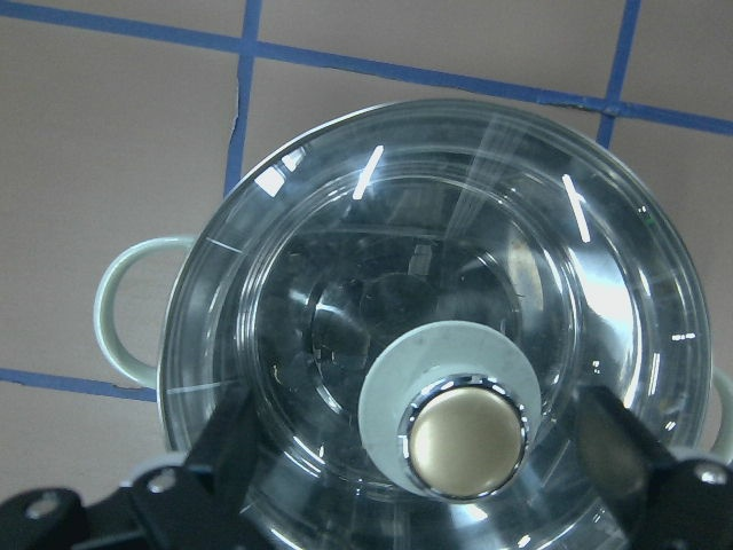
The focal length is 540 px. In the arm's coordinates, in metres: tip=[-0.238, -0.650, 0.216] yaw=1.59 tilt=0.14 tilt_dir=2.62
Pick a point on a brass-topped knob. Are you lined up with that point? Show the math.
Brass-topped knob: at (464, 430)
Spot straight below the gripper: (406, 380)
Gap right in the image ≈ 0.017 m
Gap up in the image ≈ -0.013 m
Image right, in the arm's axes = (cos(yaw), sin(yaw)) = (cos(1.59), sin(1.59)) = (-0.019, 1.000)
Image up, in the arm's axes = (-sin(yaw), cos(yaw)) = (-1.000, -0.019)
Move = gap right * image right + gap up * image up = 0.017 * (-0.019, 1.000) + (-0.013) * (-1.000, -0.019) = (0.013, 0.017) m
Goal = tip + move = (-0.238, -0.650) + (0.013, 0.017) = (-0.225, -0.633) m
Distance to move = sqrt(0.013^2 + 0.017^2) = 0.021 m
Lined up (within 0.02 m)? 0.021 >= 0.02, so no
